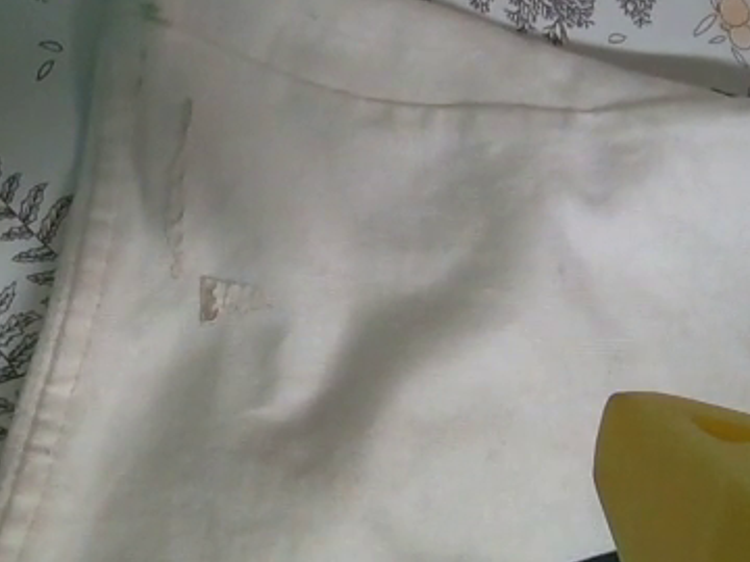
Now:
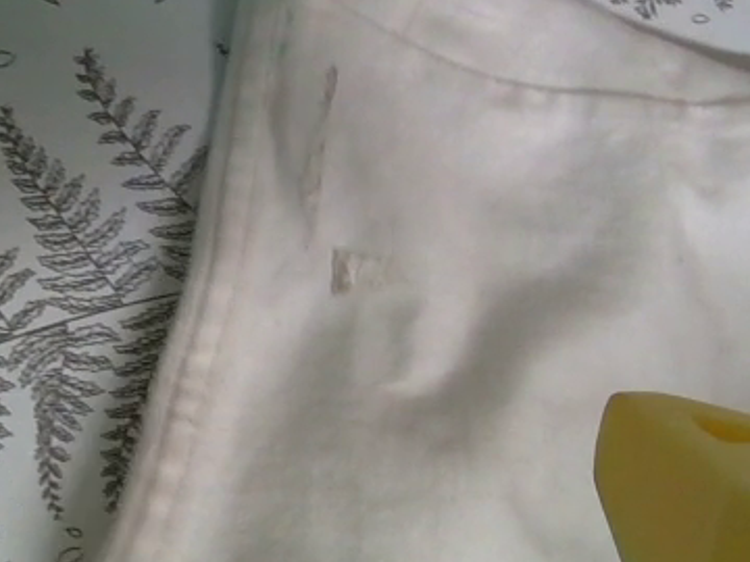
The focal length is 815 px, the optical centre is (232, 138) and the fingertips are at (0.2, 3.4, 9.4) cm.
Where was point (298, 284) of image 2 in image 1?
[164, 314]
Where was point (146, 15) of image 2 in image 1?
[29, 92]
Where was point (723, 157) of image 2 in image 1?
[613, 162]
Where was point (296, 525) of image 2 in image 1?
[155, 553]
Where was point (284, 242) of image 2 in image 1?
[149, 272]
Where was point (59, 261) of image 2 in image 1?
out of view
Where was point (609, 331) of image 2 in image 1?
[486, 346]
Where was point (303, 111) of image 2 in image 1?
[161, 143]
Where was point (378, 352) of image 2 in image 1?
[243, 378]
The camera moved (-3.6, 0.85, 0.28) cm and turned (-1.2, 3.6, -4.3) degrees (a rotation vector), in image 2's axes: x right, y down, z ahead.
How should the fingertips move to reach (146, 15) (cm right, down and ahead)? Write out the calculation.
In image 1: (29, 92)
Lens distortion: small
Corrected for the turn = (29, 92) rotated by (1.2, -3.6, 4.3) degrees = (-22, 57)
Disparity in x = -22 - 146 = -168 px
Pixels from centre = -22 - 232 = -254 px
Depth = (focal length * move right - pixels from centre * move ahead) / disparity = (815 * (-3.6) - (-254) * 0.28) / (-168) = (-2934 - (-71.12)) / (-168) = -2862.88 / (-168) = 17.0 cm
Right of the camera = (x - centre x) * depth / focal length = (146 - 232) * 17.0 / 815 = -1.8 cm
Down from the camera = (y - centre y) * depth / focal length = (15 - 138) * 17.0 / 815 = -2.6 cm
From the fingertips = (right, down, depth) - fingertips = (-1.8, -2.6, 17.0) - (0.2, 3.4, 9.4) = (-2.0, -6.0, 7.6) cm
Is that point where the fingertips would close? no
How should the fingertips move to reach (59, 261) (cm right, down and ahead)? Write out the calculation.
In image 1: out of view, so can't triangulate
Estimated depth: about 15.7 cm
Right of the camera = (x - centre x) * depth / focal length = (59 - 232) * 15.7 / 815 = -3.3 cm
Down from the camera = (y - centre y) * depth / focal length = (261 - 138) * 15.7 / 815 = 2.4 cm
From the fingertips = (right, down, depth) - fingertips = (-3.3, 2.4, 15.7) - (0.2, 3.4, 9.4) = (-3.5, -1.0, 6.3) cm
Is that point where the fingertips would close? no
